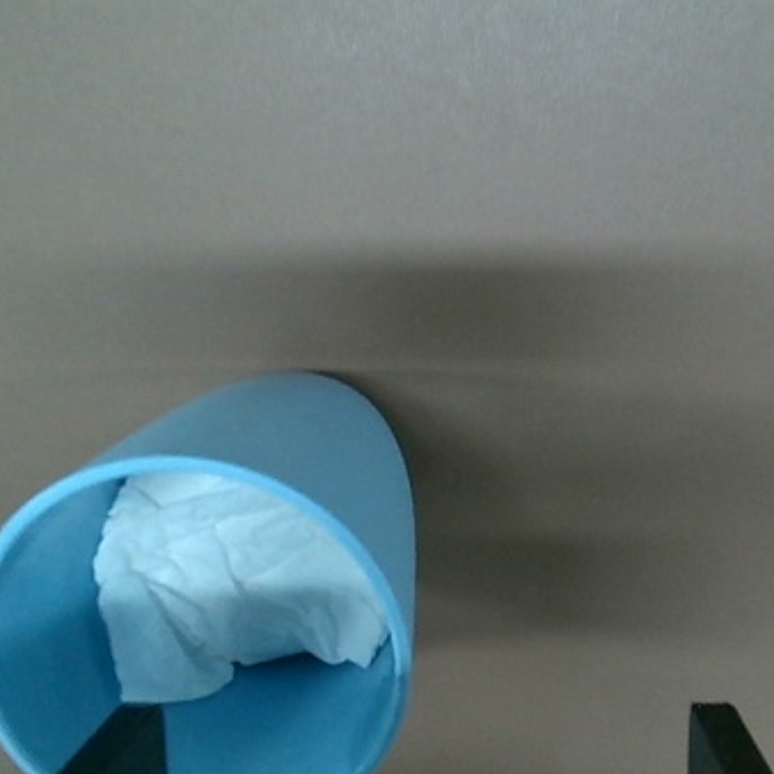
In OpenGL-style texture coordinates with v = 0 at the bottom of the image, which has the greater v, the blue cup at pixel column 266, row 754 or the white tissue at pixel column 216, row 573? the white tissue
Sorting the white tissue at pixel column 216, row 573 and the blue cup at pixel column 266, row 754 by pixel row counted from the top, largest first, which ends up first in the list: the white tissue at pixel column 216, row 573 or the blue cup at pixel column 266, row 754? the blue cup
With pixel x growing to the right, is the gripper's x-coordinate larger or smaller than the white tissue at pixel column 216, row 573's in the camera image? larger
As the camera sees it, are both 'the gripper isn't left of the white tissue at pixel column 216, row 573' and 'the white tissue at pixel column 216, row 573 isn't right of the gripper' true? yes
